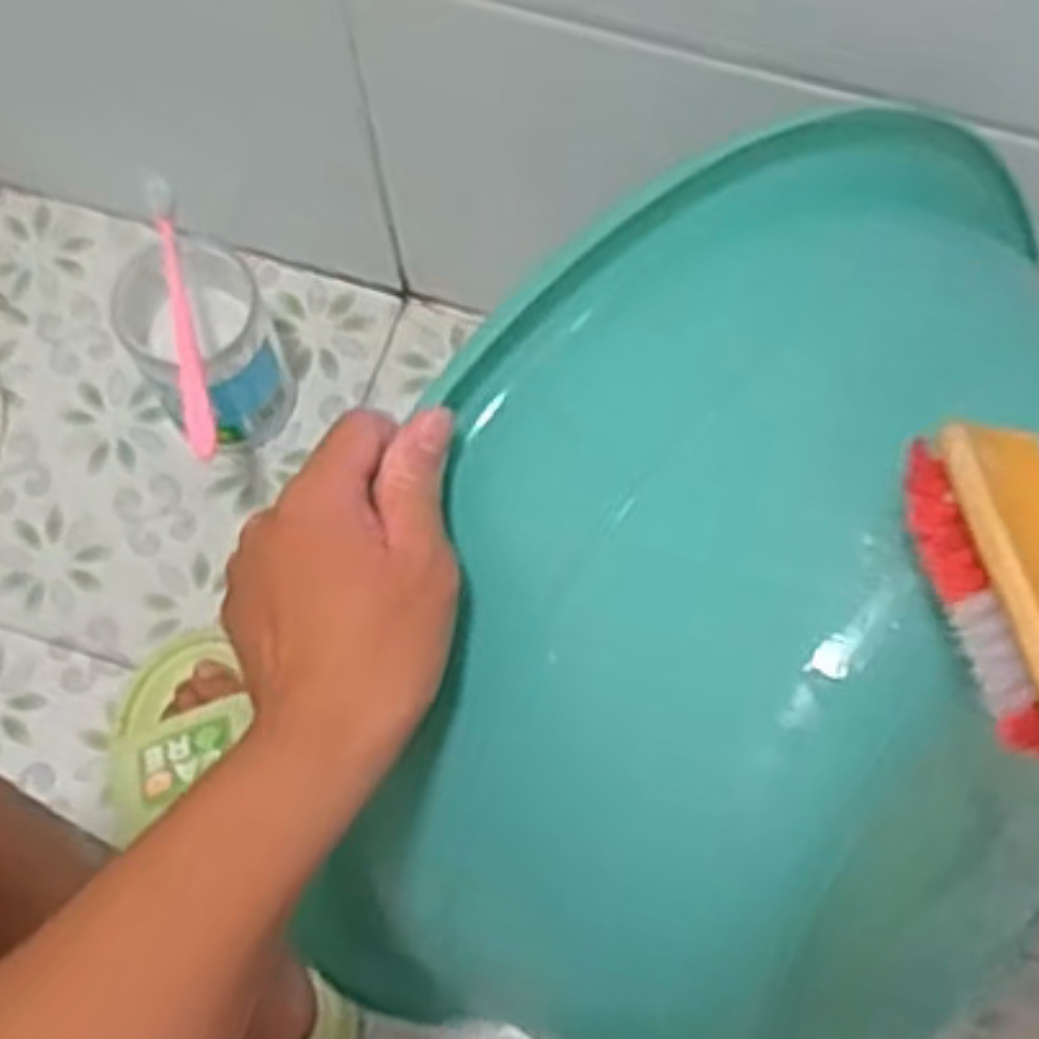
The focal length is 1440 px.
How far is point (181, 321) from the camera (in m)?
0.817
